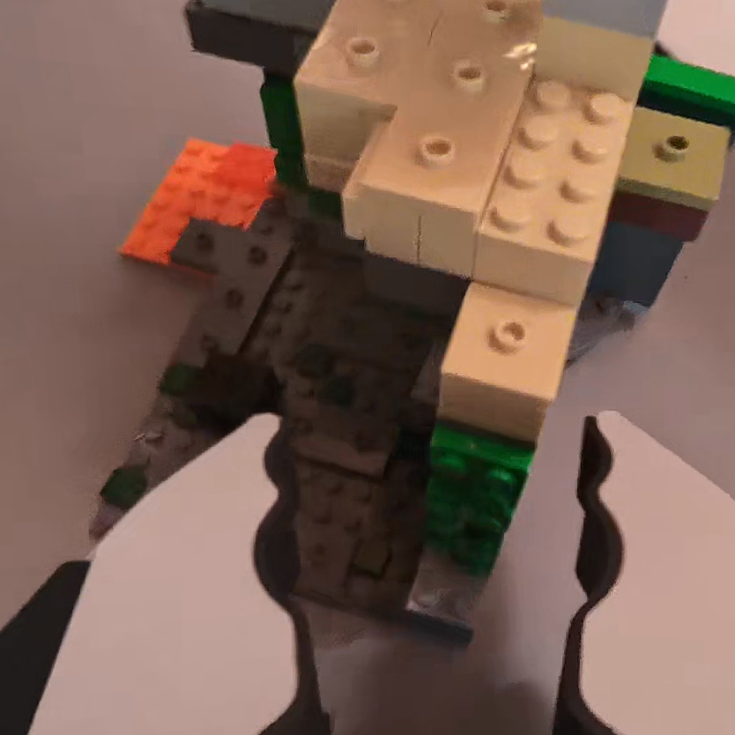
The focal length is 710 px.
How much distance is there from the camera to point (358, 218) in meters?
0.105

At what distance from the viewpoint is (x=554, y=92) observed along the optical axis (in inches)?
4.30

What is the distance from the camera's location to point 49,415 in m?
0.198

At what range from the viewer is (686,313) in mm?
205

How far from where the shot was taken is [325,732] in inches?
3.03
